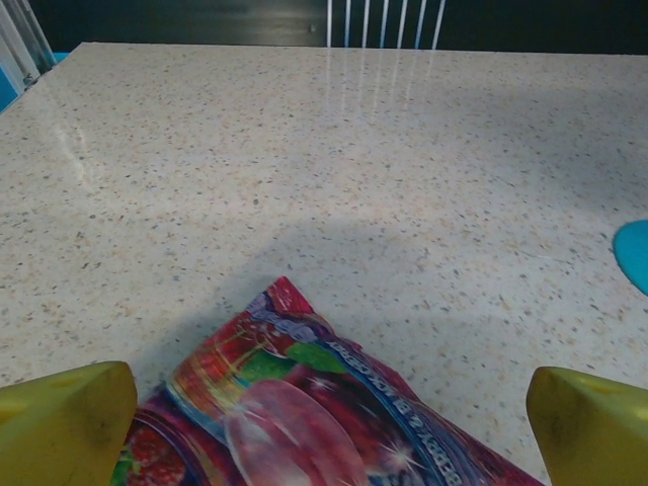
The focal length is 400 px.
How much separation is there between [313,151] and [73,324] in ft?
0.60

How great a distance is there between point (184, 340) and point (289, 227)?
8.7 cm

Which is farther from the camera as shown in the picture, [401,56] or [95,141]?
[401,56]

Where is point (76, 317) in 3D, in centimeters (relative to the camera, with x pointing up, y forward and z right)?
(-3.7, 19.2, -12.2)

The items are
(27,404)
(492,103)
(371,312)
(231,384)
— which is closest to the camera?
(27,404)

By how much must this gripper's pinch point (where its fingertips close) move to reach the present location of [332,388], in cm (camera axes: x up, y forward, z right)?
(-1.5, 4.1, 0.2)

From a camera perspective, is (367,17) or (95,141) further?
(367,17)

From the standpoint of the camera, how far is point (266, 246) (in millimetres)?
225

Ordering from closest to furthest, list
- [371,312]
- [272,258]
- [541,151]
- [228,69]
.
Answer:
1. [371,312]
2. [272,258]
3. [541,151]
4. [228,69]

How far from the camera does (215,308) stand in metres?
0.20

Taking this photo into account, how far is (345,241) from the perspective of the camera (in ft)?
0.75

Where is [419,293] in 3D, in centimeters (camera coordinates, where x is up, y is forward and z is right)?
(-2.6, 20.4, 5.0)

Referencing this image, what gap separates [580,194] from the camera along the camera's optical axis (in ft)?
0.85

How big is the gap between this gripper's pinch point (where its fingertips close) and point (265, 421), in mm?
43

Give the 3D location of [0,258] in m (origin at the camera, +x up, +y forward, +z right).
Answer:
(-0.009, 0.216, -0.179)

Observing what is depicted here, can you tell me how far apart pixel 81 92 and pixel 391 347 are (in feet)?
1.14

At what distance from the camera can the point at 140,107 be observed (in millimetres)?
329

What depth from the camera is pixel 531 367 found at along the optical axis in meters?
0.18

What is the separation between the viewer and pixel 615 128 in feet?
1.03

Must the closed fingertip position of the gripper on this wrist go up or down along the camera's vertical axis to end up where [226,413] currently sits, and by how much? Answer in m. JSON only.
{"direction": "down", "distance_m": 0.021}

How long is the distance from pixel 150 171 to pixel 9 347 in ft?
0.44

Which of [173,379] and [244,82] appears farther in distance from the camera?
[244,82]

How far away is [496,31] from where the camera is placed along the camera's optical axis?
0.40 m

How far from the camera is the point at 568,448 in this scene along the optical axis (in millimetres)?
79

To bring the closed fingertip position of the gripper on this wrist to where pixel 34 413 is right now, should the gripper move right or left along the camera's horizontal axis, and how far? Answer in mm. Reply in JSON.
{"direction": "left", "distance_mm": 52}

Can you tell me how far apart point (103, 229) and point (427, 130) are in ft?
0.79

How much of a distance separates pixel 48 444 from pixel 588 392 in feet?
0.33
